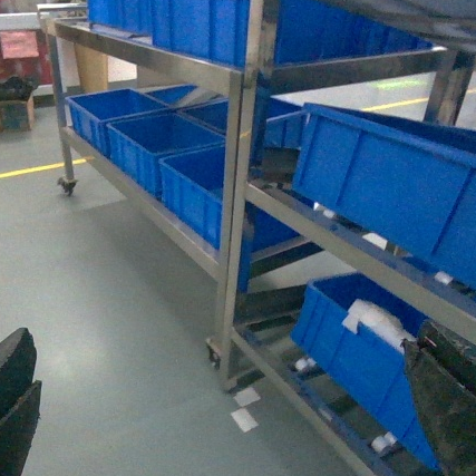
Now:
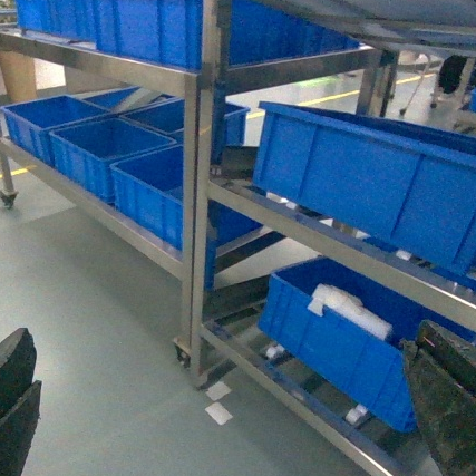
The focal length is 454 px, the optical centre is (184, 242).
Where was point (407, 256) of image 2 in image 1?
[447, 280]
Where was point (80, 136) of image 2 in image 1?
[135, 130]
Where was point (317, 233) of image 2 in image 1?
[349, 245]
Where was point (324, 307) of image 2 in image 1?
[360, 324]
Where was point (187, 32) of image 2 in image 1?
[237, 28]
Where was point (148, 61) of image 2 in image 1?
[198, 57]
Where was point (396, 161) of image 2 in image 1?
[443, 173]
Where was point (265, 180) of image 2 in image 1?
[305, 185]
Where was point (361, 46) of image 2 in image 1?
[434, 46]
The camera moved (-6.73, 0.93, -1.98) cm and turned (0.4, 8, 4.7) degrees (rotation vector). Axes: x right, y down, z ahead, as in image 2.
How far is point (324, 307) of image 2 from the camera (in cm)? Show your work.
In image 1: (360, 324)
Lens distortion: small
Corrected for the turn = (360, 324) rotated by (-0.4, -8, -4.7) degrees = (296, 312)
Shift in x = 296 - 324 = -28 px
Pixels from centre = 296 - 184 = 112 px
Depth = (focal length * move right - pixels from centre * move ahead) / shift = (454 * (-6.73) - 112 * (-1.98)) / (-28) = (-3055.42 - (-221.76)) / (-28) = -2833.66 / (-28) = 101.2 cm
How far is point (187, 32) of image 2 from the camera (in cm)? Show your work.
In image 1: (237, 28)
Lens distortion: small
Corrected for the turn = (237, 28) rotated by (-0.4, -8, -4.7) degrees = (156, 32)
Shift in x = 156 - 187 = -31 px
Pixels from centre = 156 - 184 = -28 px
Depth = (focal length * move right - pixels from centre * move ahead) / shift = (454 * (-6.73) - (-28) * (-1.98)) / (-31) = (-3055.42 - 55.44) / (-31) = -3110.86 / (-31) = 100.4 cm
